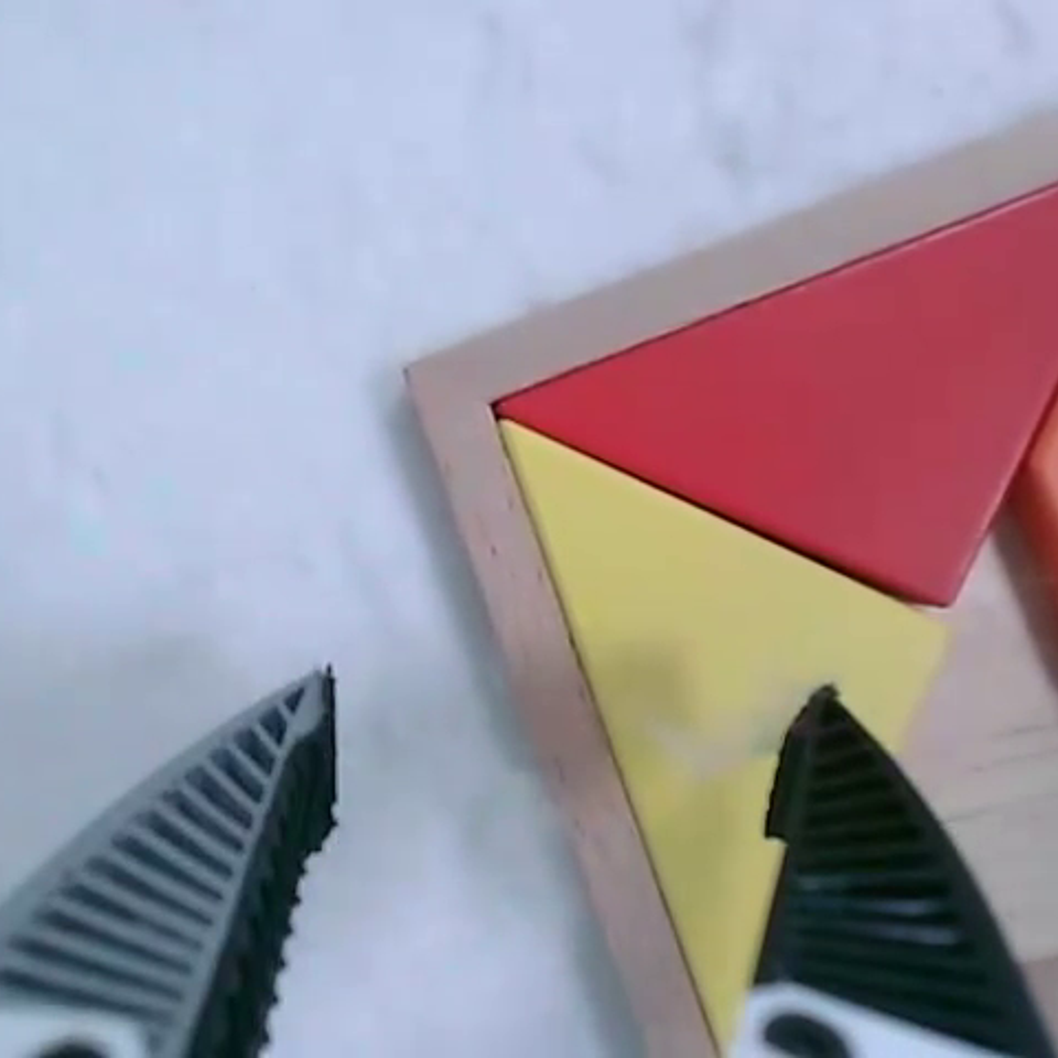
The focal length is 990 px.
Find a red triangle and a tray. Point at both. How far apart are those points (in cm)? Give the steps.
Red triangle: pixel (834, 422), depth ≈ 13.5 cm
Tray: pixel (463, 472), depth ≈ 14.2 cm
Gap across the image ≈ 5.0 cm
Depth gap = 14.2 - 13.5 = 0.7 cm
Total distance = √(gap across the image² + depth gap²) = √(5.0² + 0.7²) = 5.0 cm
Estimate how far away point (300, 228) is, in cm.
15.4
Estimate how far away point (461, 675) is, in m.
0.150
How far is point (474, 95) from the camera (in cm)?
15.1
